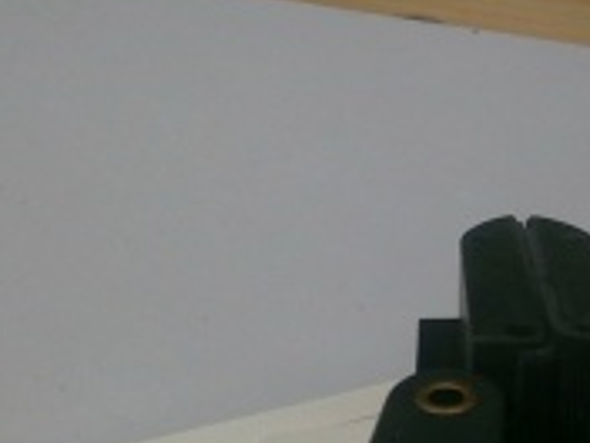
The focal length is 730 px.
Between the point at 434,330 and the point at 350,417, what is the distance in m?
0.071

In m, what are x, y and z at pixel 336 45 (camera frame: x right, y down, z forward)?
(0.019, -0.076, 0.320)

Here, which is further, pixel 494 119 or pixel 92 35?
pixel 92 35

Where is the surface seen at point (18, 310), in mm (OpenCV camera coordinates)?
(-79, 26, 232)

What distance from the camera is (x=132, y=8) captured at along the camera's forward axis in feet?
1.233

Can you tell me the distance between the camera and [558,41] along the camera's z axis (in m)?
0.297

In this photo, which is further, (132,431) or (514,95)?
(514,95)

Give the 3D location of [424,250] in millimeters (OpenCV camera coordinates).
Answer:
(39, 9, 219)

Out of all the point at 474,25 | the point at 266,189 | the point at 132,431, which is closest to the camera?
the point at 132,431

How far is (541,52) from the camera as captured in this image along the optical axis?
11.52 inches

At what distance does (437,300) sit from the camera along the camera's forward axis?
0.203 metres

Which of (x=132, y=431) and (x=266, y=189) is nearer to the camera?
(x=132, y=431)

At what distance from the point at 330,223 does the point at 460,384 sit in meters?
0.166

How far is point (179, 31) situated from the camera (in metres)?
0.351

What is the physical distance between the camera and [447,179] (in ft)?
0.794

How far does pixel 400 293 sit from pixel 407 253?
0.054 feet

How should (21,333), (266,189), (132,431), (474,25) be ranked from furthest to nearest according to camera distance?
1. (474,25)
2. (266,189)
3. (21,333)
4. (132,431)

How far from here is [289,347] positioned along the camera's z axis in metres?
0.201

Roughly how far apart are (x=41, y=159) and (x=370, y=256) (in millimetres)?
137

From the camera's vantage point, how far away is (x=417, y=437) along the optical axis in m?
0.064

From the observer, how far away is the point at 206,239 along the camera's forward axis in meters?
0.240

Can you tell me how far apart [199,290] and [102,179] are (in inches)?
2.86

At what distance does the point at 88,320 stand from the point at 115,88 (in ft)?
0.420
